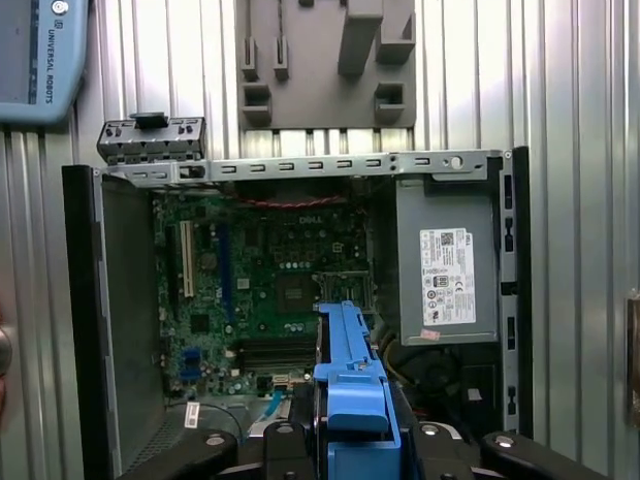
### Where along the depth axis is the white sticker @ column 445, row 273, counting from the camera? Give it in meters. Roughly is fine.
around 0.33 meters

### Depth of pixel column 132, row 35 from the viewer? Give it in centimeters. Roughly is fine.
around 48 centimeters

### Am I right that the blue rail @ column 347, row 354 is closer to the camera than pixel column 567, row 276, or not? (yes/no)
yes

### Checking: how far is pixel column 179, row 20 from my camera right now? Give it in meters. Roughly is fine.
around 0.48 meters

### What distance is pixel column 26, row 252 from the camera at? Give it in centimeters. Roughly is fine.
around 48 centimeters

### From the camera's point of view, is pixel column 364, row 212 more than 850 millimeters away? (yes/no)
no

